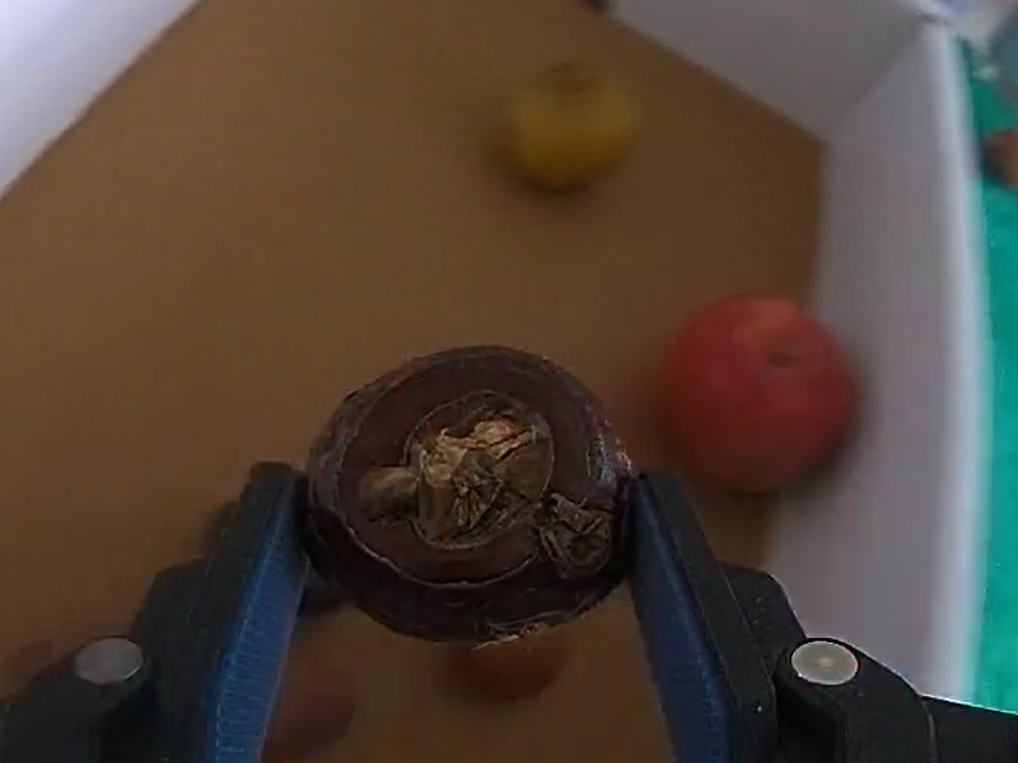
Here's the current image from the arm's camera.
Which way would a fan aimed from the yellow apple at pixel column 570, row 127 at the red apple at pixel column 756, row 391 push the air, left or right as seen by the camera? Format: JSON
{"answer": "right"}
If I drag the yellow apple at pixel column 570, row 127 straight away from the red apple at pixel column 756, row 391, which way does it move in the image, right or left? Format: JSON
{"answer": "left"}
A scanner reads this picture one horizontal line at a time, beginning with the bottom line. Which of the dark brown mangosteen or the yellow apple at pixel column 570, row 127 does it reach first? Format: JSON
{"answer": "the dark brown mangosteen"}
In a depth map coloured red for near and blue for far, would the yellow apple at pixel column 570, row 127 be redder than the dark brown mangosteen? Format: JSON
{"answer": "no"}
